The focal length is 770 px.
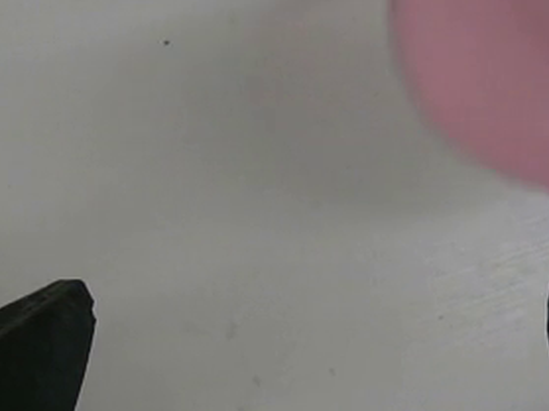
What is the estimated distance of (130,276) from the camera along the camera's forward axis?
43.0cm

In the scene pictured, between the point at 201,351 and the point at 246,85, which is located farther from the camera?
the point at 201,351

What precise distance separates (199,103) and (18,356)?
0.984 ft

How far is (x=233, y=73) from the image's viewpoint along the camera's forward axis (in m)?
0.41

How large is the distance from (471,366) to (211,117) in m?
0.21

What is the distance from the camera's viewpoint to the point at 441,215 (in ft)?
1.43

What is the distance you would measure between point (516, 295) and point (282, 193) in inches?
6.08

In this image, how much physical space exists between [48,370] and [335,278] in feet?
1.03

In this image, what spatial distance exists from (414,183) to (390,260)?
0.152 ft

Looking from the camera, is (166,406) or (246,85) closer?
(246,85)

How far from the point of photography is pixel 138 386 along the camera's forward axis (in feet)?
1.46

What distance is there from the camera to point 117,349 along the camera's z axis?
43.9 cm

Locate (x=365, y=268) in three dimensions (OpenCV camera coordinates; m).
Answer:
(0.052, 0.036, 0.439)

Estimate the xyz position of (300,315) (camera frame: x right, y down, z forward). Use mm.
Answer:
(15, 63, 442)

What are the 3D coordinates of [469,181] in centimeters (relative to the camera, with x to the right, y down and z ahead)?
(11.1, -1.3, 43.2)

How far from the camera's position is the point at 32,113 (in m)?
0.41

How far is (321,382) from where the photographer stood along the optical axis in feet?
1.48

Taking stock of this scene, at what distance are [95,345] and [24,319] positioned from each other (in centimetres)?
32.4

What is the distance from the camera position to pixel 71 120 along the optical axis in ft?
1.34

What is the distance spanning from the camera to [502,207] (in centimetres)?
43.8
